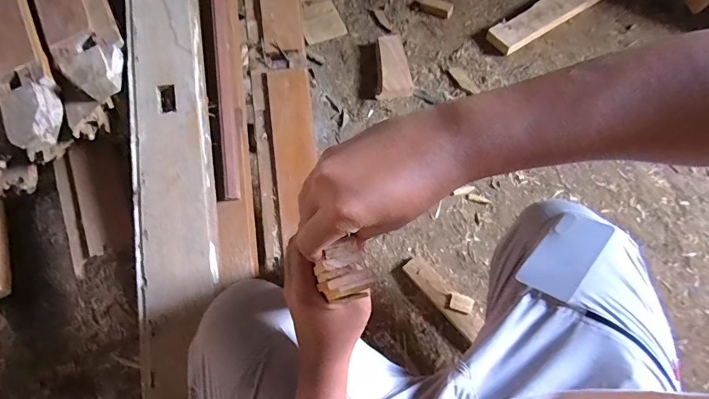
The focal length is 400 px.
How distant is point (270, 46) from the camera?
939mm

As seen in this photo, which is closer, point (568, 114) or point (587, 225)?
point (568, 114)

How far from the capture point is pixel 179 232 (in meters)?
0.71

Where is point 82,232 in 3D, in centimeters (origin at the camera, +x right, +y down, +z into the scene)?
(-51.0, 6.1, 75.6)

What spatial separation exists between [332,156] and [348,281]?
0.349ft

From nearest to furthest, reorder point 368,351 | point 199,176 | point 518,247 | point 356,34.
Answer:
point 368,351
point 518,247
point 199,176
point 356,34

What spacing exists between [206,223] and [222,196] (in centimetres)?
9.3

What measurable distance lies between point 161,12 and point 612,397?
37.01 inches

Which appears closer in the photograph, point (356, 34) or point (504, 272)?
point (504, 272)

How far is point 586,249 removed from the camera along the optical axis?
554 mm

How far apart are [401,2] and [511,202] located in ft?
2.39

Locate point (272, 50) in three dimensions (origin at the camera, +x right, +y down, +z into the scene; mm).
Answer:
(-190, -347, 940)

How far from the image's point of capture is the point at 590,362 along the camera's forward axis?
471mm

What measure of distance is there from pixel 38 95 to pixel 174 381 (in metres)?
0.56

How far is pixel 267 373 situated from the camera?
47.1 centimetres

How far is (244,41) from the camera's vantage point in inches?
36.69

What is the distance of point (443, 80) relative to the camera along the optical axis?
115.1 cm

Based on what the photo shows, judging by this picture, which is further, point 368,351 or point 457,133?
point 368,351

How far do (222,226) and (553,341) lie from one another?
1.975 feet

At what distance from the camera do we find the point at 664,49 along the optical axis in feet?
0.82

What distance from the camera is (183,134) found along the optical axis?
75.8 cm

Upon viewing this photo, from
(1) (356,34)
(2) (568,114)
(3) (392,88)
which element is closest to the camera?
(2) (568,114)

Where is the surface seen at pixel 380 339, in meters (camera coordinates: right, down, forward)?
(0.056, 0.295, 0.849)
